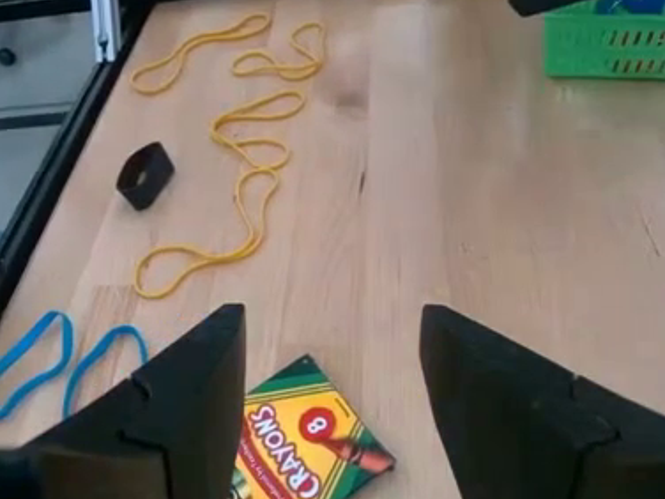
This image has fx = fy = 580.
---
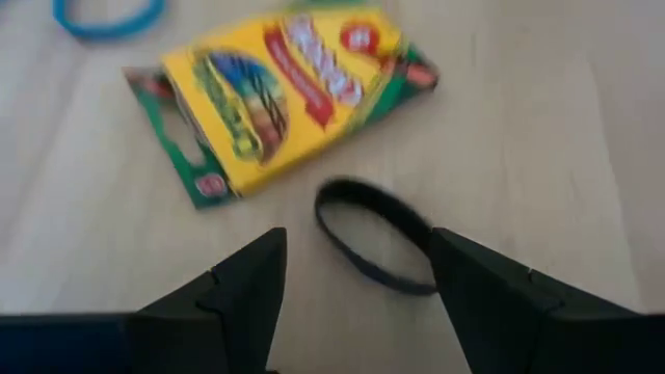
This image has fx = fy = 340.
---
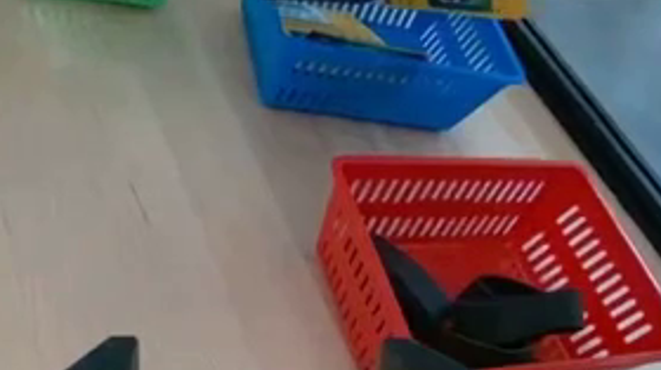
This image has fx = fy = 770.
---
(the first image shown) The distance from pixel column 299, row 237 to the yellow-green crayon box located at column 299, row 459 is 14 cm.
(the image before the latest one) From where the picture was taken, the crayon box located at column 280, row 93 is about 14 cm away.
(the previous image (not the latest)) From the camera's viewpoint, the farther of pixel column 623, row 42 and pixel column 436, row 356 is pixel column 623, row 42.
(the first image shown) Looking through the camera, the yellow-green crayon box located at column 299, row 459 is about 27 cm away.
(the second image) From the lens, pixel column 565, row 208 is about 14 cm away.
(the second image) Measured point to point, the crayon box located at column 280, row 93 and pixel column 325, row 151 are 3 cm apart.
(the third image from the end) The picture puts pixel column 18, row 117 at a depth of 192 cm.
